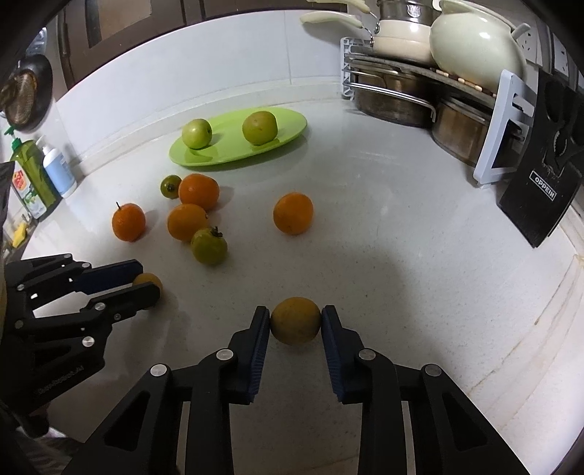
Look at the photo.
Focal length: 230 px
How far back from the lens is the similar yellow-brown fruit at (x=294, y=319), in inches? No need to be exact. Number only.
4
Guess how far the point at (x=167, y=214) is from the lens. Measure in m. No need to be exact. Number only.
0.22
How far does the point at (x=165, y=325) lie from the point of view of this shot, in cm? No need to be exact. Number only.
14
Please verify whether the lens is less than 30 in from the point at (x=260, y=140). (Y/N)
Y
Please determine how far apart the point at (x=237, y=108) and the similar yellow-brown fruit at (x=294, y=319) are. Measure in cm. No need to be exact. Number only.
50
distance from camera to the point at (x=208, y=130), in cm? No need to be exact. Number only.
29
